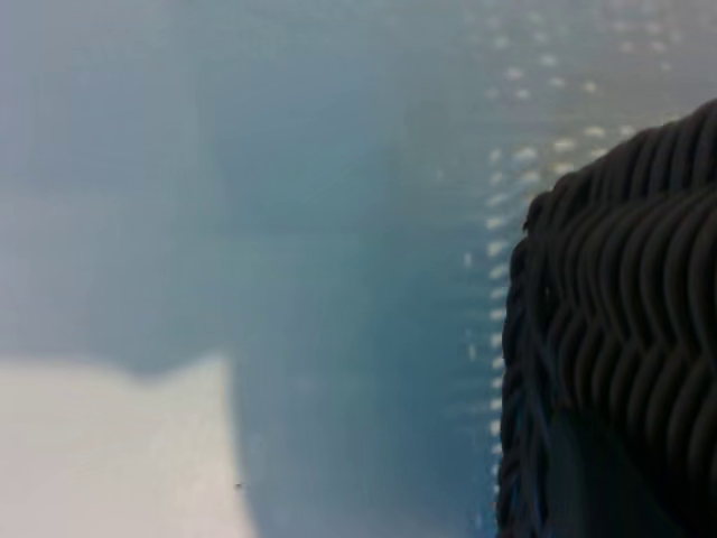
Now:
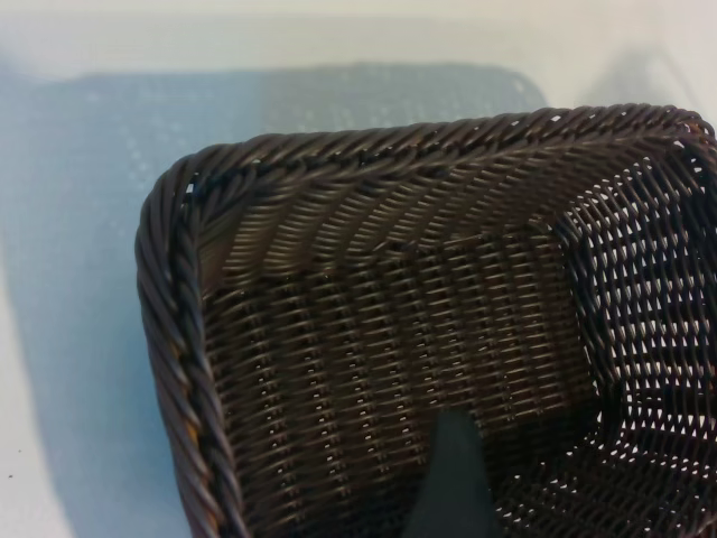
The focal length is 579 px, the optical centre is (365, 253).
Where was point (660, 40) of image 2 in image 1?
out of view
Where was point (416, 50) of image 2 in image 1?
out of view
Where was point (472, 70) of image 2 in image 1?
out of view
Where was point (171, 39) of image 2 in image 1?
out of view
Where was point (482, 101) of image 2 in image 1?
out of view
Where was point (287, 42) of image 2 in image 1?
out of view
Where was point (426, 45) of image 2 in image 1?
out of view
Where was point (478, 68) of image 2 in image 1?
out of view
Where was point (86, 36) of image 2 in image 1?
out of view
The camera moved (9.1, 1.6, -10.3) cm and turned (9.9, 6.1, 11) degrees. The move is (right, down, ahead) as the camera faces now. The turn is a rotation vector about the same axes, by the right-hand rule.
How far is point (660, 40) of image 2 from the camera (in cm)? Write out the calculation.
Match in image 1: out of view, so can't triangulate
Estimated depth: about 32.5 cm
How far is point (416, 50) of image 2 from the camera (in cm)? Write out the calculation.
Match in image 1: out of view, so can't triangulate
Estimated depth: about 25.2 cm
